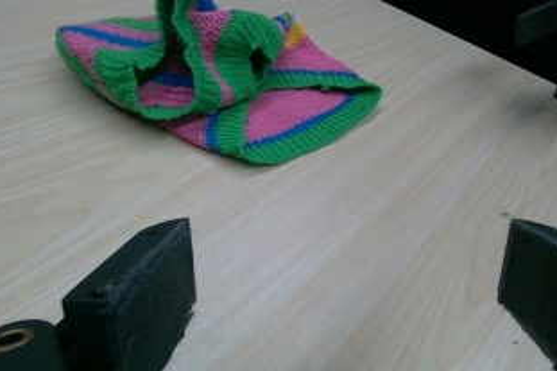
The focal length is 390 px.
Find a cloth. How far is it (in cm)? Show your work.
Position in the image: (224, 74)
Endpoints: (59, 28), (366, 114)
Span in pixels = sqrt((366 - 59)**2 + (114 - 28)**2) = 319 px
True span ~ 20.3 cm
Distance from the camera = focal length * true span / span in pixels = 390 * 20.3 / 319 = 24.8 cm
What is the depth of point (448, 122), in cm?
31.6
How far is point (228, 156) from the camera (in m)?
0.23
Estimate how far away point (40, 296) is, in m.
0.15
